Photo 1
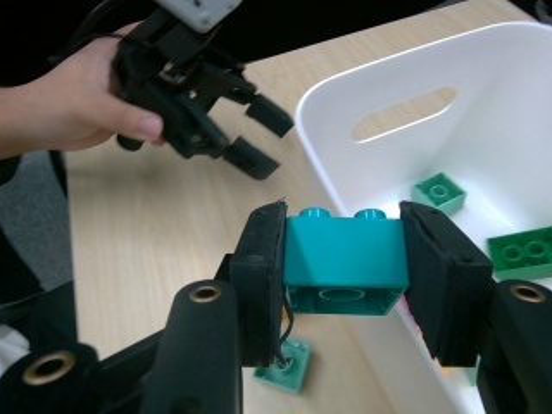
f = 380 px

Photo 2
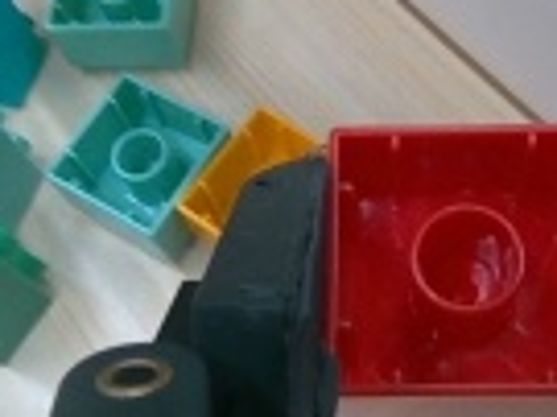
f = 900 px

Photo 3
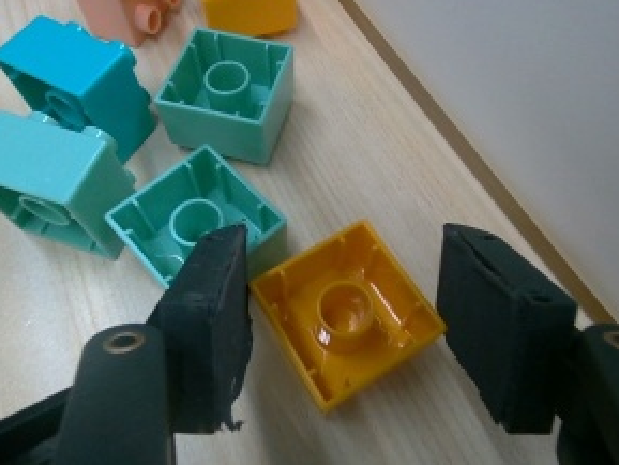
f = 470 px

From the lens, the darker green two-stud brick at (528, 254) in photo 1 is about 25.8 cm away.
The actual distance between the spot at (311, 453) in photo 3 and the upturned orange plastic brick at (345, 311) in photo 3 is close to 3.4 cm.
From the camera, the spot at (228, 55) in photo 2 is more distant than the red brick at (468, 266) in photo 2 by 14.8 cm.
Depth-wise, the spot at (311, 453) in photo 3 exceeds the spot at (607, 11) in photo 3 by 2.5 cm.
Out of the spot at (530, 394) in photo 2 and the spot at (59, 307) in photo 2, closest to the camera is the spot at (530, 394) in photo 2.
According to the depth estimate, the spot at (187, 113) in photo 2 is 21.6 cm from the camera.
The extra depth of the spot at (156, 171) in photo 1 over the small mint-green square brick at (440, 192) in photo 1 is 8.1 cm.
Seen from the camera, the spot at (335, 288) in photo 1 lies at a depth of 9.2 cm.
